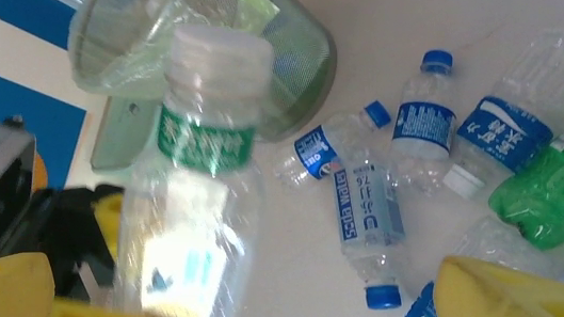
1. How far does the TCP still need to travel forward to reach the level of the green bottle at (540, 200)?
193 mm
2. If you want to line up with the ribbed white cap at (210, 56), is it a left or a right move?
left
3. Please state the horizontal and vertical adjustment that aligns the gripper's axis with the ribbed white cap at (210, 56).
12 mm left / 27 mm up
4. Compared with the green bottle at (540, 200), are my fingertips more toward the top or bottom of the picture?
bottom
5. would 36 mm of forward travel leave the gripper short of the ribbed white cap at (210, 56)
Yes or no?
yes
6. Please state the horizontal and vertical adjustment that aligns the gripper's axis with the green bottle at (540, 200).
230 mm right / 123 mm down
